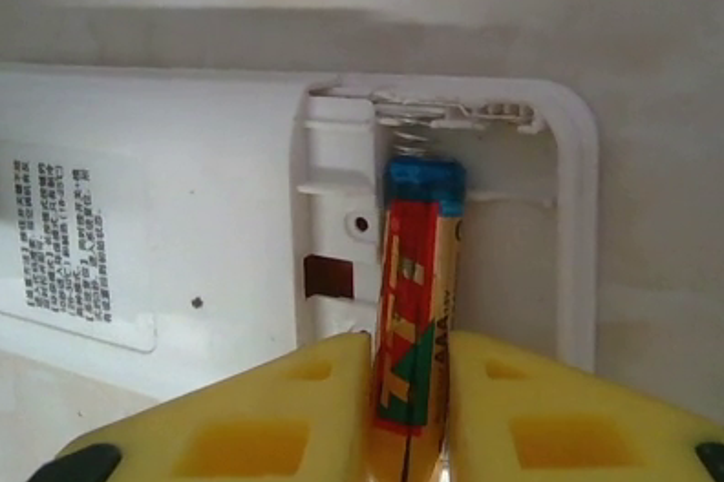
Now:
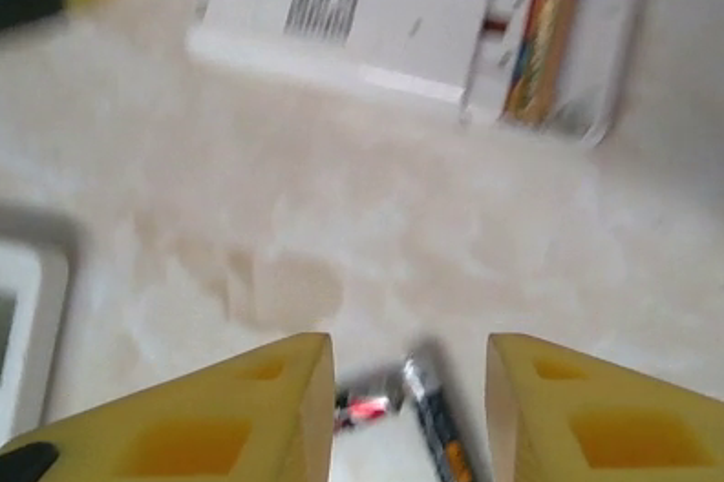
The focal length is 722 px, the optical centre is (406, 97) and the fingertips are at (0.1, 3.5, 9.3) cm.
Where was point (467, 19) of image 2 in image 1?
[267, 270]
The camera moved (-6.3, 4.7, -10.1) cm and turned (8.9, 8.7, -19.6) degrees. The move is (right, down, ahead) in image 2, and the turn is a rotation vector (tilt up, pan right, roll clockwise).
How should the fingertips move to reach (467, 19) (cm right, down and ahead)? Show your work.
Match in image 1: (267, 270)
Lens distortion: small
With the camera's turn undone = (267, 270) rotated by (-8.9, -8.7, 19.6) degrees = (65, 321)
Parallax in x = 65 - 467 = -402 px
Pixels from centre = 65 - 406 = -341 px
Depth = (focal length * move right - pixels from centre * move ahead) / parallax = (722 * (-6.3) - (-341) * (-10.1)) / (-402) = (-4548.6 - 3444.1) / (-402) = -7992.7 / (-402) = 19.9 cm
Right of the camera = (x - centre x) * depth / focal length = (467 - 406) * 19.9 / 722 = 1.7 cm
Down from the camera = (y - centre y) * depth / focal length = (19 - 97) * 19.9 / 722 = -2.1 cm
From the fingertips = (right, down, depth) - fingertips = (1.7, -2.1, 19.9) - (0.1, 3.5, 9.3) = (1.6, -5.6, 10.6) cm
Between the fingers? no
